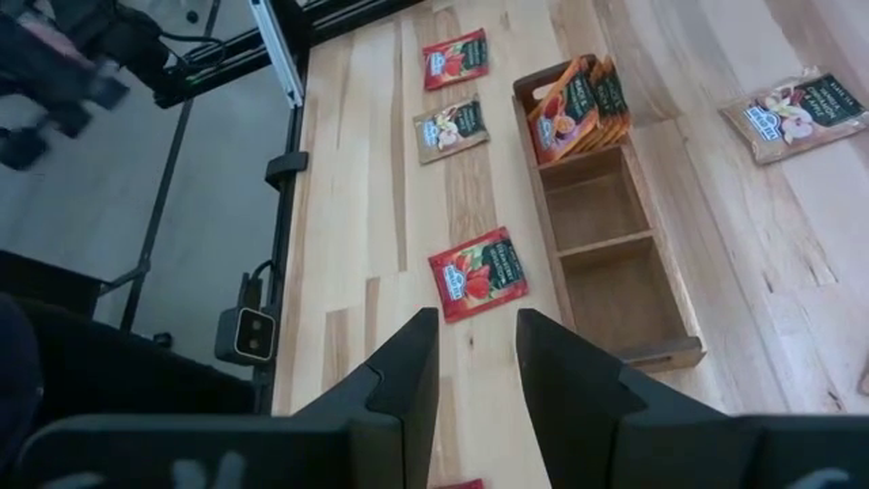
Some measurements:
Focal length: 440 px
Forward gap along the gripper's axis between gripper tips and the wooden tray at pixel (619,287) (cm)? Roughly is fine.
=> 20 cm
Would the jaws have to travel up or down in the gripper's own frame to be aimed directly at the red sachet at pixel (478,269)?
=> Down
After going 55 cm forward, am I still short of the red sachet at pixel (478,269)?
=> No
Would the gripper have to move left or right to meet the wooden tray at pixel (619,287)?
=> Right
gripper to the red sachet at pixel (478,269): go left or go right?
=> Right
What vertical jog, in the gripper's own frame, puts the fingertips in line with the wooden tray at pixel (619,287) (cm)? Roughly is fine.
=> 9 cm down
